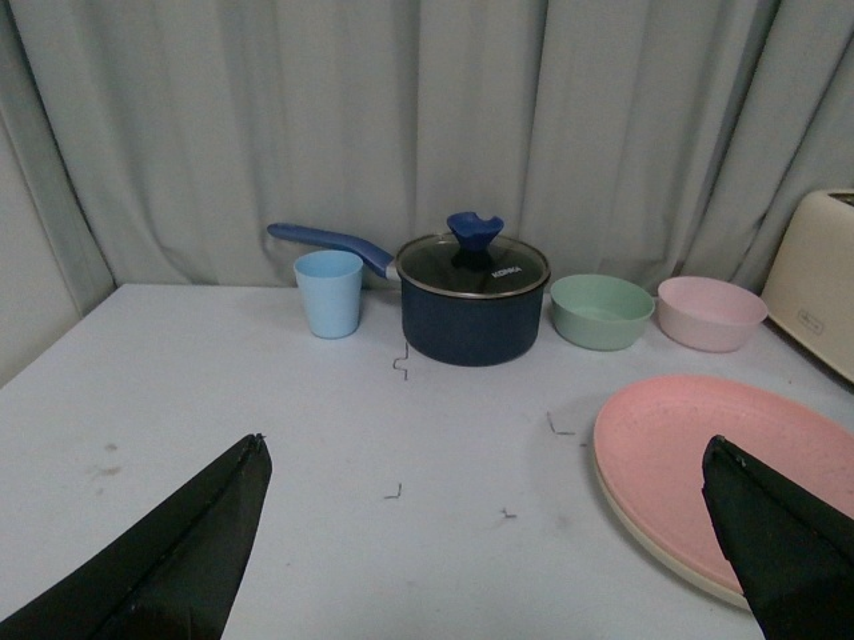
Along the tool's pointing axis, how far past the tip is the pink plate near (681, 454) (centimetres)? 25.8 centimetres.
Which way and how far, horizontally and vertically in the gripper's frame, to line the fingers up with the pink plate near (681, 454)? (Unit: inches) 8.2 inches to the right and 9.8 inches down.
